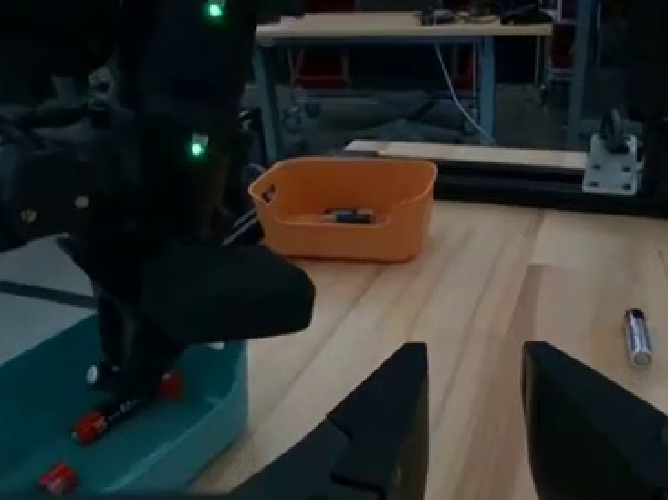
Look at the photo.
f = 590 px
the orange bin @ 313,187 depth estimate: 57.1 centimetres
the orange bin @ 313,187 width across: 14.5 centimetres
